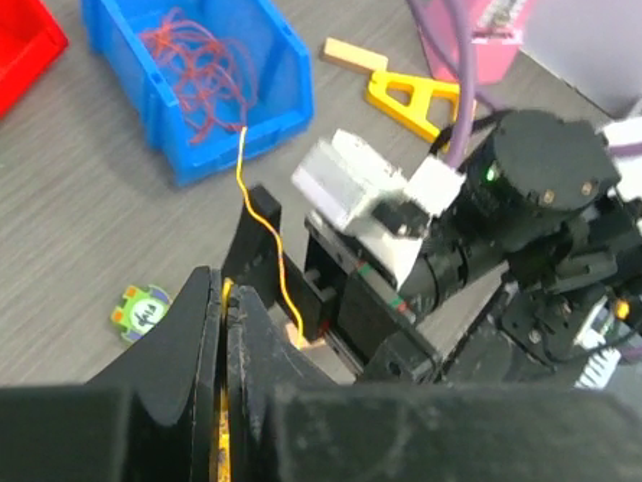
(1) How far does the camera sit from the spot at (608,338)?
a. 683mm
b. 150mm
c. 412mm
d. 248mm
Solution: a
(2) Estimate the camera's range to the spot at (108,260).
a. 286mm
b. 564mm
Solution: b
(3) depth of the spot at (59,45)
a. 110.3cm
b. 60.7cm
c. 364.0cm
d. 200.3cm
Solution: b
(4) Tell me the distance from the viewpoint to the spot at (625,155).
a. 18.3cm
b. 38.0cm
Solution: b
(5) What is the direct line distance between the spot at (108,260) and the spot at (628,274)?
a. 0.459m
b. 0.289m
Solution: a
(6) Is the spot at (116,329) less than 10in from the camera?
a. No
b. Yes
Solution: a
